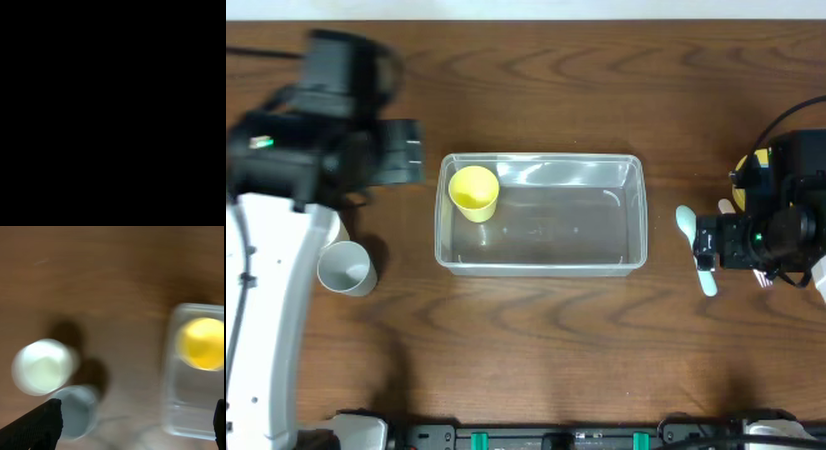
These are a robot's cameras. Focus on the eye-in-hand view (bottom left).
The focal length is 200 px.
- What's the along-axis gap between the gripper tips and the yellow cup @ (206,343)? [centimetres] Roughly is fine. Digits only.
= 20
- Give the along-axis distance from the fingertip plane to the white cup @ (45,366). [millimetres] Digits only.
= 212
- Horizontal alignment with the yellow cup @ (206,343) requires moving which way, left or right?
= right
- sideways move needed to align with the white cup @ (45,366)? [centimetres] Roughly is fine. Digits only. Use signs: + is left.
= 15
